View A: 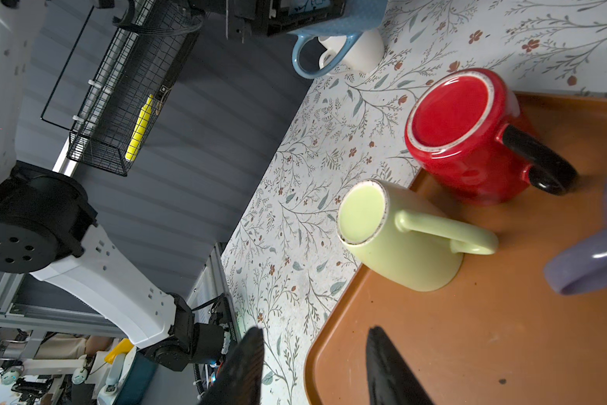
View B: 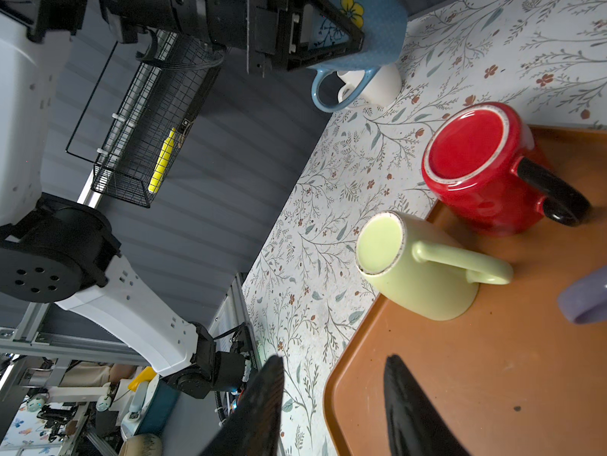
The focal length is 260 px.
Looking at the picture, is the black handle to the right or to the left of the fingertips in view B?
right
